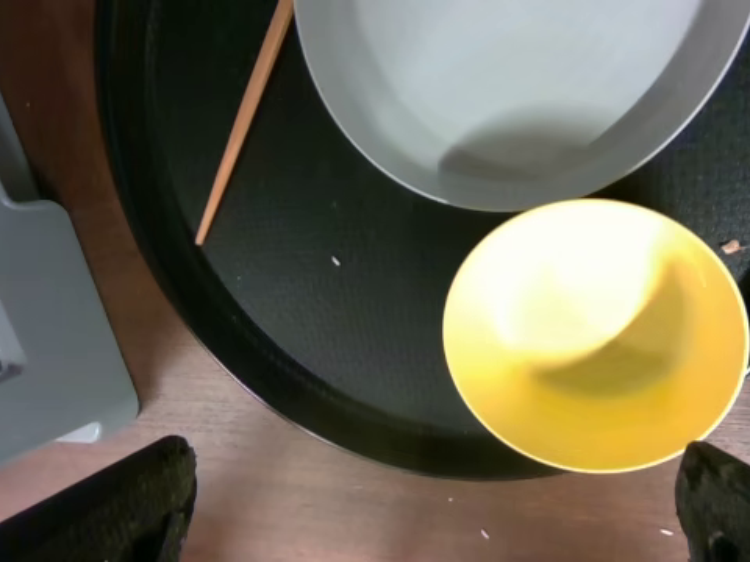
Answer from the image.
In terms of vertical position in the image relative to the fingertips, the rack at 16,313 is further up.
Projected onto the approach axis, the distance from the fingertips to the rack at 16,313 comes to 19.9 centimetres.
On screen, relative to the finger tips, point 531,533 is lower.
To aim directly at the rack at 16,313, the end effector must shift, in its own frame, down.
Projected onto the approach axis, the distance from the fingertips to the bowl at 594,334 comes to 14.3 centimetres.
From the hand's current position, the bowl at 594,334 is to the right.
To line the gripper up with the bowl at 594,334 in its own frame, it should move 7.8 centimetres to the right and 5.7 centimetres down.
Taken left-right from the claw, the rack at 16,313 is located 25.8 centimetres to the left.
